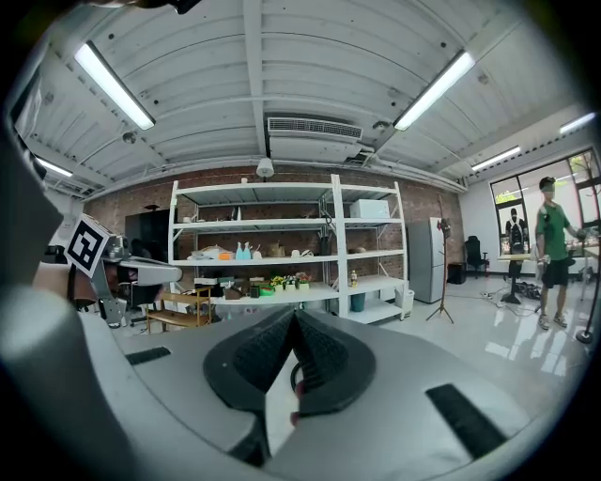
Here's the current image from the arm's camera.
Is the spot at pixel x=230, y=222 in front of the spot at pixel x=290, y=203, as seen from the camera?
(A) Yes (B) No

A

Which of the spot at pixel x=349, y=114 or the spot at pixel x=389, y=171 is the shorter distance from the camera?
(A) the spot at pixel x=389, y=171 (B) the spot at pixel x=349, y=114

B

Judging from the image, how far is the spot at pixel x=230, y=222 from the spot at pixel x=303, y=175?
(A) 2.5 feet (B) 4.8 feet

B

Work out how far the spot at pixel x=290, y=203 is from the spot at pixel x=349, y=114.
(A) 2.7 feet (B) 5.1 feet

B

Please report the distance between the lens and the spot at pixel x=303, y=175.
(A) 7.4 feet (B) 16.1 feet (C) 34.8 feet (D) 75.5 feet

A

How far is it from the spot at pixel x=301, y=176 over to the spot at pixel x=346, y=215?
(A) 6.5 feet (B) 3.2 feet

B

Give me the range from the camera to the spot at pixel x=301, y=176.
(A) 15.1 feet (B) 7.4 feet

B

